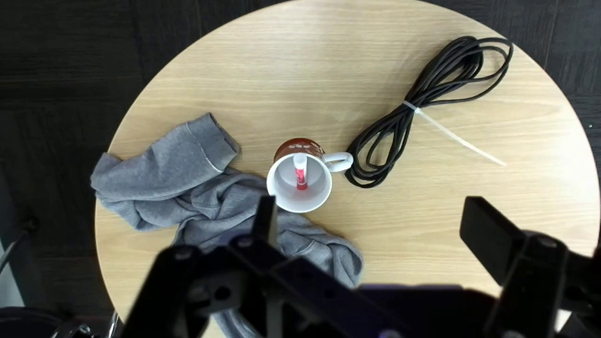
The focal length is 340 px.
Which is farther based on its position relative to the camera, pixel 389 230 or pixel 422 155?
pixel 389 230

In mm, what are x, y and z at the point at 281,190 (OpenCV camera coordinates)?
(-33, 31, 522)

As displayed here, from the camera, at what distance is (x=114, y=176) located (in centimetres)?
52.4

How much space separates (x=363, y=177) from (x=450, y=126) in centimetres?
16.4

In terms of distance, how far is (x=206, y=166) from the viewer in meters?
0.534

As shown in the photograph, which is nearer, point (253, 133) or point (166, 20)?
point (253, 133)

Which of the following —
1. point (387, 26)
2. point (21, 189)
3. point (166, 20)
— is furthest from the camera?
point (21, 189)

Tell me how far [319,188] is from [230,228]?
0.508 feet

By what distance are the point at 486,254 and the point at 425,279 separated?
0.567 metres

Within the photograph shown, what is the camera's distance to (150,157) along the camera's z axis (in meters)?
0.533

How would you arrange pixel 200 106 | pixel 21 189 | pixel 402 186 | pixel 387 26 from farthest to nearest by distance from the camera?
pixel 21 189 → pixel 402 186 → pixel 200 106 → pixel 387 26

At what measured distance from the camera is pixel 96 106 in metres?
1.268

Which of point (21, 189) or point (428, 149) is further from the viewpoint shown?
point (21, 189)

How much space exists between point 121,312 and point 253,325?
0.696 meters

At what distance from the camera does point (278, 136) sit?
0.566m

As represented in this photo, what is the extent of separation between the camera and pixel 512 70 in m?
0.533

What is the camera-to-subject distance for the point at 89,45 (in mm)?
1202

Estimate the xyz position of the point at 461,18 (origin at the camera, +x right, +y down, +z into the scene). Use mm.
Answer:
(234, -225, 511)

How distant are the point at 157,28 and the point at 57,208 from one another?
2.745 ft

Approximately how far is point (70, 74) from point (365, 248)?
4.013 ft

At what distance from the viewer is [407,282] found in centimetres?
65.7

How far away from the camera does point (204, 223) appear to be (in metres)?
0.542

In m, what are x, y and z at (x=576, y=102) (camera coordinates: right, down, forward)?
(1.009, -0.250, 1.273)
